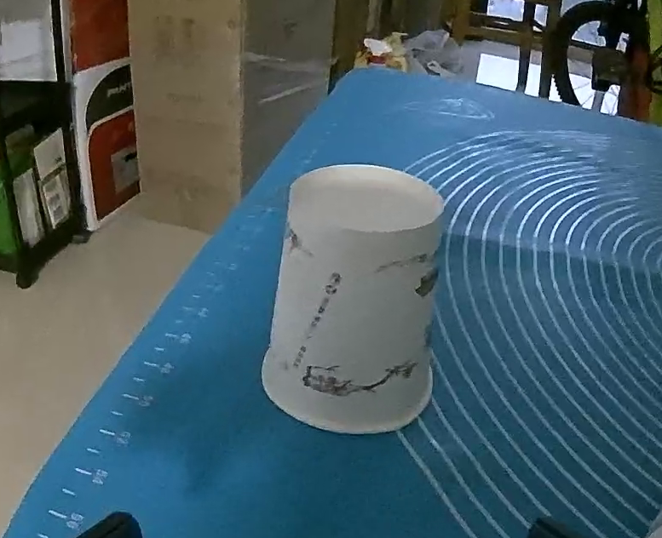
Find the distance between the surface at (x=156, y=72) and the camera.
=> 103.5 cm
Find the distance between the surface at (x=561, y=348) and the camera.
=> 26.5 cm
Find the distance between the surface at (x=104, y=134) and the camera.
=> 110.2 cm
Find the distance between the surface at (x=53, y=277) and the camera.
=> 105.0 cm
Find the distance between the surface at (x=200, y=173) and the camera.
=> 111.3 cm
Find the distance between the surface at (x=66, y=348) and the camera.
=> 89.7 cm
